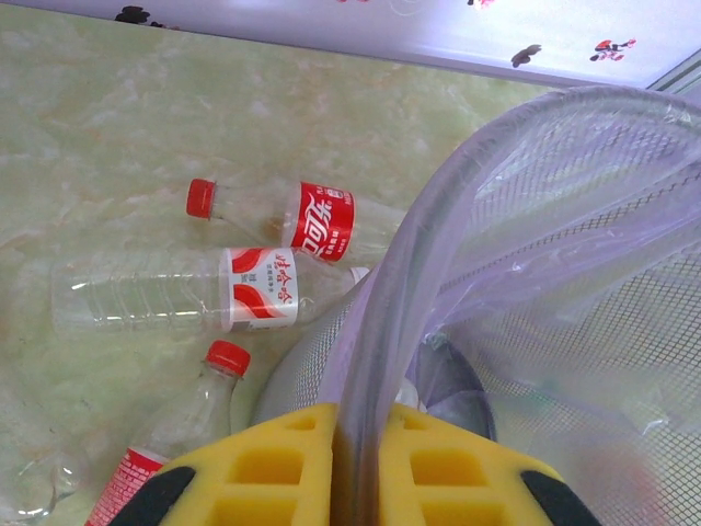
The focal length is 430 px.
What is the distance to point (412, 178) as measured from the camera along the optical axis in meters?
0.470

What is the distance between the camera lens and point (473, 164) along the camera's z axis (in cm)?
11.3

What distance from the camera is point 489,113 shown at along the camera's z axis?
1.817ft

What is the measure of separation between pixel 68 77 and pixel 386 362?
41.9 cm

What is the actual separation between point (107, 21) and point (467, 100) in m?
0.404

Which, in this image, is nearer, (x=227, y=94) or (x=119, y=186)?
(x=119, y=186)

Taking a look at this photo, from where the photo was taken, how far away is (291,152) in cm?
42.4

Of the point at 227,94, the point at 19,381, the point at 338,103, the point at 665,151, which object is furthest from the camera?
the point at 338,103

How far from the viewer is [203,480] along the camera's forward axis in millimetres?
62

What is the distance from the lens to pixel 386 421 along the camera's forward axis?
0.259ft

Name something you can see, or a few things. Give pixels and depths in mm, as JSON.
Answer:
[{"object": "bin", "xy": [493, 164], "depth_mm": 120}]

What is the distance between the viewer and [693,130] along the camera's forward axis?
16.9 centimetres

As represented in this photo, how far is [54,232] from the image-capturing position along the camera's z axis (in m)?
0.323

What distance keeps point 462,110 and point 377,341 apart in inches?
20.36

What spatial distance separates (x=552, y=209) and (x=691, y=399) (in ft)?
0.440

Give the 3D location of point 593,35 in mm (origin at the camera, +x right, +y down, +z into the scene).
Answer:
(329, -308, 578)

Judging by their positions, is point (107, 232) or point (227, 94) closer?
point (107, 232)

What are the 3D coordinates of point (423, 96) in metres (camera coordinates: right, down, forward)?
(0.088, -0.200, 0.519)
